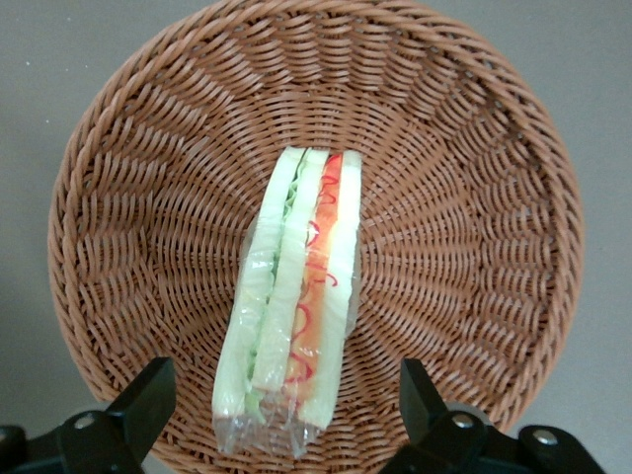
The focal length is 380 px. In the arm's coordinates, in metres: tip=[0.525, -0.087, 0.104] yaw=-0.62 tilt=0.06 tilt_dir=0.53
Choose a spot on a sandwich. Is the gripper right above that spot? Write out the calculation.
Sandwich: at (292, 306)
Where the gripper would land: (290, 364)
Offset right in the image ~ 0.002 m
Offset up in the image ~ 0.025 m
Image right, in the arm's axes = (cos(yaw), sin(yaw)) = (cos(-0.62), sin(-0.62)) = (0.814, -0.581)
Image up, in the arm's axes = (-sin(yaw), cos(yaw)) = (0.581, 0.814)
Move = offset right * image right + offset up * image up = 0.002 * (0.814, -0.581) + 0.025 * (0.581, 0.814) = (0.016, 0.019) m
Goal = tip + move = (0.525, -0.087) + (0.016, 0.019) = (0.541, -0.068) m
Distance to move = sqrt(0.016**2 + 0.019**2) = 0.025 m
Lined up (within 0.02 m)? 0.025 >= 0.02, so no
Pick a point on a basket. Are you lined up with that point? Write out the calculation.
Basket: at (474, 158)
Where the gripper would land: (290, 364)
Offset right in the image ~ 0.113 m
Offset up in the image ~ 0.094 m
Image right, in the arm's axes = (cos(yaw), sin(yaw)) = (cos(-0.62), sin(-0.62)) = (0.814, -0.581)
Image up, in the arm's axes = (-sin(yaw), cos(yaw)) = (0.581, 0.814)
Move = offset right * image right + offset up * image up = 0.113 * (0.814, -0.581) + 0.094 * (0.581, 0.814) = (0.147, 0.011) m
Goal = tip + move = (0.525, -0.087) + (0.147, 0.011) = (0.672, -0.076) m
Distance to move = sqrt(0.147**2 + 0.011**2) = 0.147 m
Lined up (within 0.02 m)? 0.147 >= 0.02, so no
